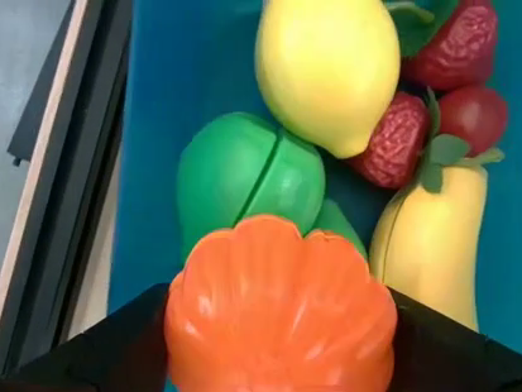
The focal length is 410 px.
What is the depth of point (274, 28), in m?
0.116
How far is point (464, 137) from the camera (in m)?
0.133
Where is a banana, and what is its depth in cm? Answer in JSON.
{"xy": [422, 257], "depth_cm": 12.6}
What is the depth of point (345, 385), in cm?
7.5
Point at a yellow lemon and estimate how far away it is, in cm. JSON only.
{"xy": [326, 48], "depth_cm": 11.2}
